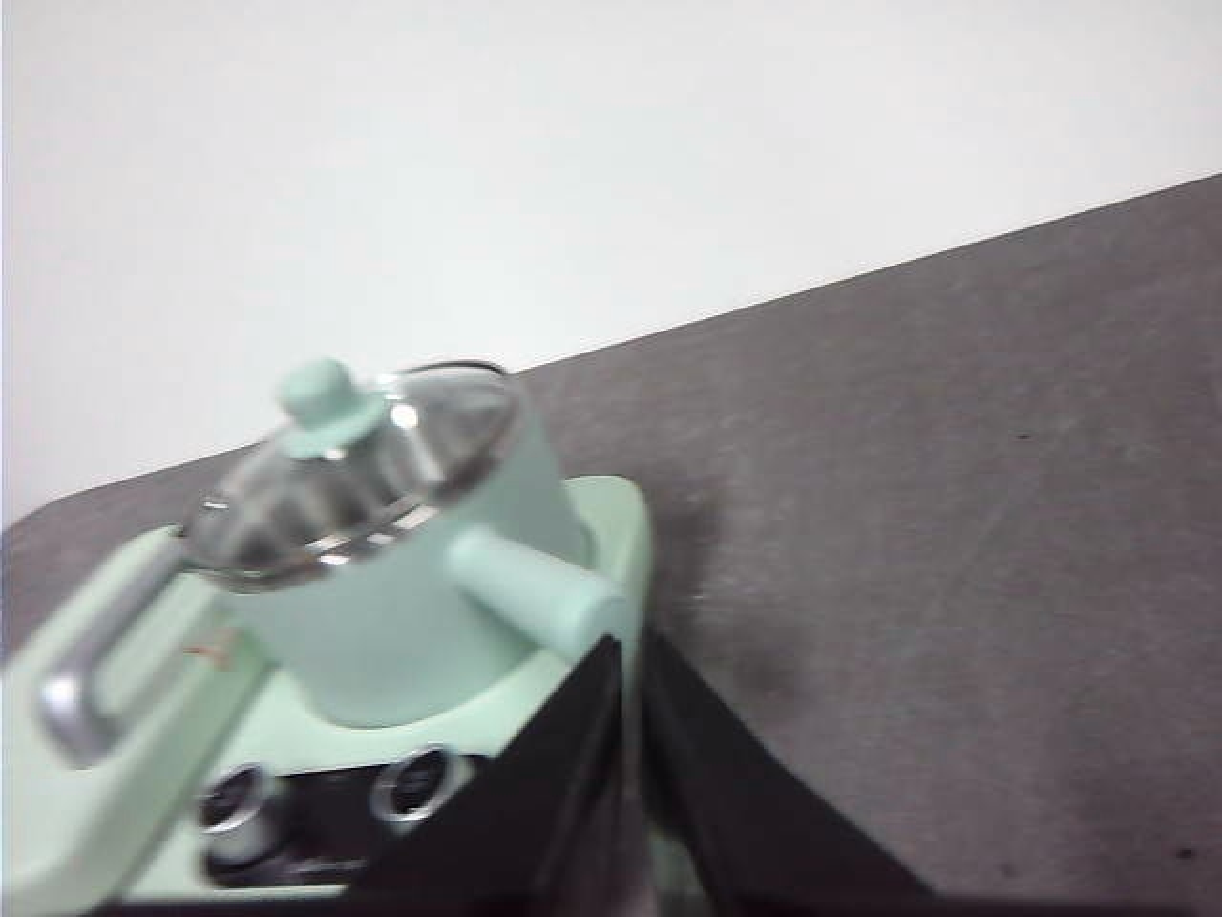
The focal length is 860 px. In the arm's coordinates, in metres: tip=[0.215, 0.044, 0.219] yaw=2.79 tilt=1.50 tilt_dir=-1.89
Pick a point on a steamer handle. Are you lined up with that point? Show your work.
Steamer handle: at (537, 591)
Going straight down, the gripper lands: below the image
Gap right in the image ≈ -0.064 m
Gap up in the image ≈ 0.147 m
Image right, in the arm's axes = (cos(yaw), sin(yaw)) = (cos(2.79), sin(2.79)) = (-0.939, 0.344)
Image up, in the arm's axes = (-sin(yaw), cos(yaw)) = (-0.344, -0.939)
Move = gap right × image right + gap up × image up = -0.064 × (-0.939, 0.344) + 0.147 × (-0.344, -0.939) = (0.010, -0.160) m
New position = tip + move = (0.215, 0.044) + (0.010, -0.160) = (0.225, -0.116) m
Length of the move = √(0.010² + (-0.160)²) = 0.160 m
Lined up (within 0.02 m)? 0.160 ≥ 0.02, so no
